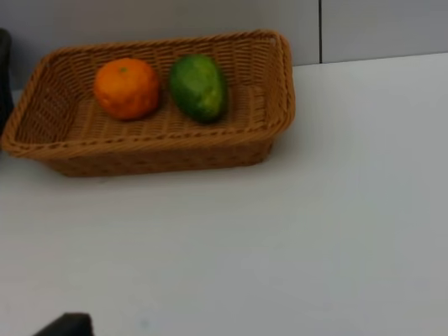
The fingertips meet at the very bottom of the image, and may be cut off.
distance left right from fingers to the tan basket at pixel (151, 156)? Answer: Left: 0.117 metres
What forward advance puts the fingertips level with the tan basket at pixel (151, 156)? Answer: 0.384 metres
